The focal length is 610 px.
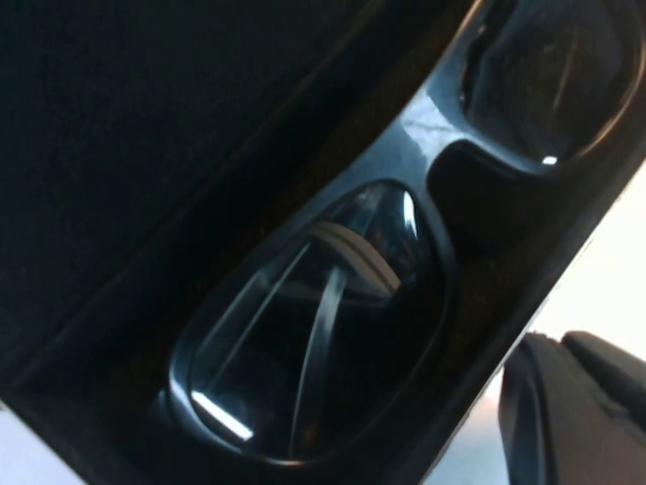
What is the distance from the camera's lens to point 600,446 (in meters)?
0.075

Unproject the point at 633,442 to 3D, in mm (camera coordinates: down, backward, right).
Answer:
(24, -77, 39)

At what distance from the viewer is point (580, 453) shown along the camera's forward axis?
7.4cm

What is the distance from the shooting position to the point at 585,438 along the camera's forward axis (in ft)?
0.254

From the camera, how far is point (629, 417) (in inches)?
3.26

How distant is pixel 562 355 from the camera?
0.101 m

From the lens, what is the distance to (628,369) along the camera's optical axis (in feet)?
0.312

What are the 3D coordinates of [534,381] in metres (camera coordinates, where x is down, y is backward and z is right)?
(0.020, -0.094, 0.033)

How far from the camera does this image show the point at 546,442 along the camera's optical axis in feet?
0.256

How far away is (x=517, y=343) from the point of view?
0.107m

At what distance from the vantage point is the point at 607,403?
0.283 feet

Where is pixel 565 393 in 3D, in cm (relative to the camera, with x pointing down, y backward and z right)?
(2.1, -8.9, 3.5)
